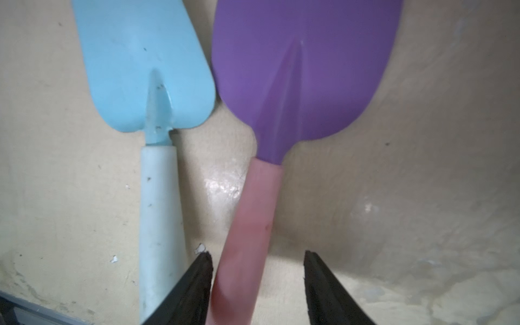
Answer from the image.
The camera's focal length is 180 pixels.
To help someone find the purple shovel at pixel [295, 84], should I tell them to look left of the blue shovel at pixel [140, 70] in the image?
no
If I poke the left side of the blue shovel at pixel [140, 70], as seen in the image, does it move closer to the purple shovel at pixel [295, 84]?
yes
